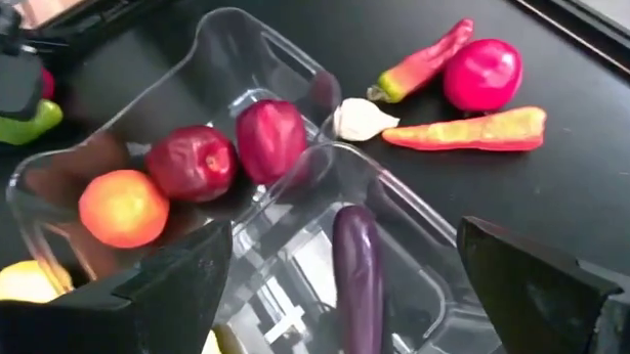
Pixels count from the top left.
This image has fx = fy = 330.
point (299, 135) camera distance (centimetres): 31.4
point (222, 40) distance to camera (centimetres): 33.8
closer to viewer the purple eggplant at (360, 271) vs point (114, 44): purple eggplant at (360, 271)
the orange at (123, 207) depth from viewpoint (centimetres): 30.2
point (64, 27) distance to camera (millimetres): 479
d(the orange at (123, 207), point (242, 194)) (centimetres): 11.0
